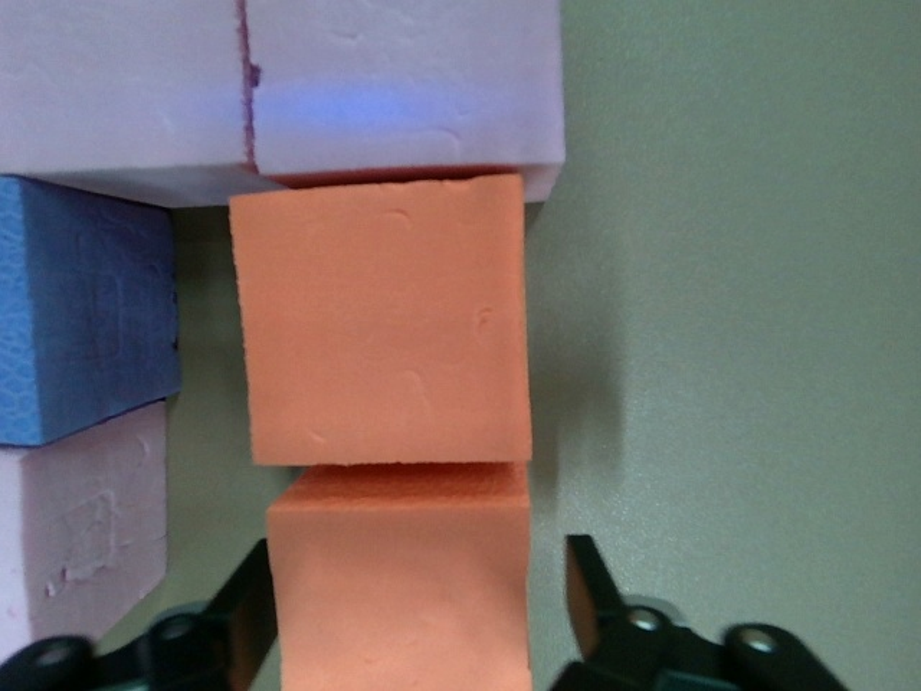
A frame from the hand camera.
how much do i slide the jaws over and up or down so they're lined up on the blue-purple block at (x=81, y=310)
[cm] Round it. Format: JSON Count right and up as positive.
=> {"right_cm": -8, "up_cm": 7}
How would you describe where the pale pink block at (x=402, y=87) is, relative to the fingers, on all three gripper axes, in cm? Round it. Format: JSON Count right and up and forward as positive.
=> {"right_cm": 0, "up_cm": 12, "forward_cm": -4}
Tell me how far the end effector's fingertips are from the end orange block at (x=399, y=576). [cm] Round it. Format: JSON
=> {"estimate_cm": 4}
What's the camera's distance to the blue-purple block at (x=81, y=310), in cm? Round it. Format: JSON
=> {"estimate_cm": 13}
